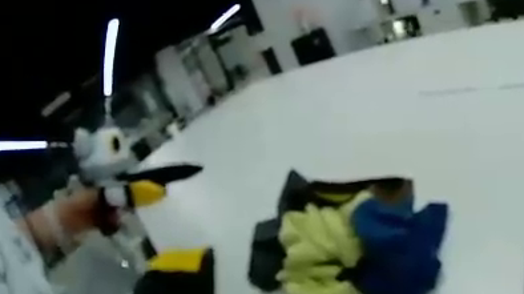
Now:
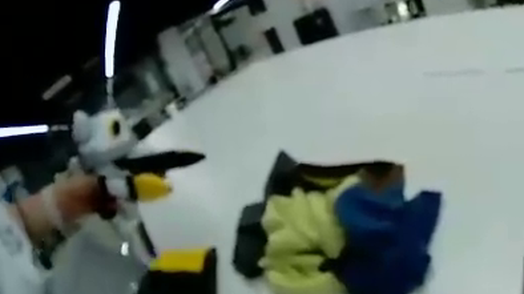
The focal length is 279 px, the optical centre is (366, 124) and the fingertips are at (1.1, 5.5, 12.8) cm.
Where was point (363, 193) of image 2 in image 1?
[377, 206]
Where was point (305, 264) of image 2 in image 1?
[322, 274]
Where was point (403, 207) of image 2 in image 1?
[413, 218]
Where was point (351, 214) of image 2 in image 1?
[367, 226]
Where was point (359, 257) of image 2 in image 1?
[374, 266]
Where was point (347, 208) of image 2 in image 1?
[363, 220]
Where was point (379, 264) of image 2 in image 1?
[393, 271]
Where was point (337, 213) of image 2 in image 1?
[353, 226]
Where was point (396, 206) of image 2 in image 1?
[408, 218]
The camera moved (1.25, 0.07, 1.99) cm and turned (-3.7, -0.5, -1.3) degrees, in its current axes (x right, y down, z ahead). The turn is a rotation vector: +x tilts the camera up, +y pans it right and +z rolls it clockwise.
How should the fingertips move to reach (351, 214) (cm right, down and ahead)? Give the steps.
Same point in image 1: (367, 226)
Lens distortion: small
With the camera's turn undone = (367, 226) rotated by (3.7, 0.5, 1.3) degrees = (367, 206)
Parallax in x = 367 - 351 = 16 px
Pixels from centre = 367 - 366 = 1 px
Depth = (focal length * move right - pixels from centre * move ahead) / parallax = (279 * 1.25 - 1 * 1.99) / 16 = (348.75 - 1.99) / 16 = 346.76 / 16 = 21.7 cm
Right of the camera ≈ -1.2 cm
Down from the camera ≈ 7.3 cm
From the fingertips = (right, down, depth) - fingertips = (-1.2, 7.3, 21.7) - (1.1, 5.5, 12.8) = (-2.3, 1.8, 8.9) cm
Between the fingers? no
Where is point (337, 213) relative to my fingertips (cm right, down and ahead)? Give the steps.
Same point in image 1: (353, 226)
Lens distortion: small
With the camera's turn undone = (353, 226) rotated by (3.7, 0.5, 1.3) degrees = (354, 206)
Parallax in x = 354 - 337 = 17 px
Pixels from centre = 354 - 366 = -12 px
Depth = (focal length * move right - pixels from centre * move ahead) / parallax = (279 * 1.25 - (-12) * 1.99) / 17 = (348.75 - (-23.88)) / 17 = 372.63 / 17 = 21.9 cm
Right of the camera ≈ -2.4 cm
Down from the camera ≈ 7.3 cm
From the fingertips = (right, down, depth) - fingertips = (-2.4, 7.3, 21.9) - (1.1, 5.5, 12.8) = (-3.5, 1.8, 9.1) cm
Between the fingers? no
